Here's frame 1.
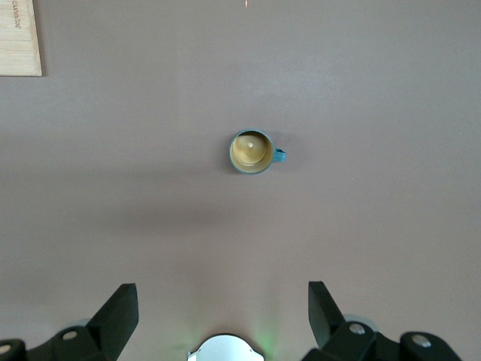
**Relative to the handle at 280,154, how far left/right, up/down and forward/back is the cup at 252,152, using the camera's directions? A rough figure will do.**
5 cm to the left, then 1 cm up, then 2 cm forward.

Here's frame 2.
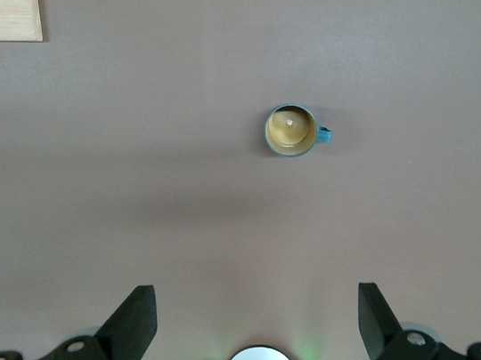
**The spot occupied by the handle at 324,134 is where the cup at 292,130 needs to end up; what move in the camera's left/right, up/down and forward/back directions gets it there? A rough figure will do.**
5 cm to the right, then 1 cm down, then 2 cm back.

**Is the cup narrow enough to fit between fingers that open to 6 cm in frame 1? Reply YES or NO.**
NO.

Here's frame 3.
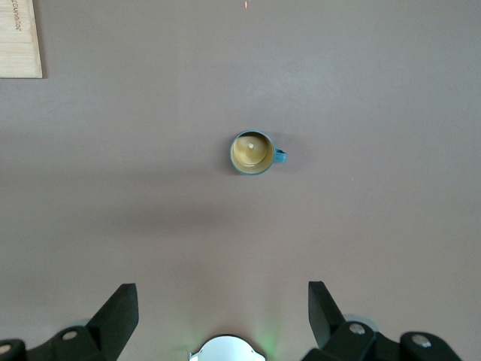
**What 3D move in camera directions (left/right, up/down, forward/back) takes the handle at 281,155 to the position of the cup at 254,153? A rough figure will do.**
5 cm to the left, then 1 cm up, then 2 cm forward.

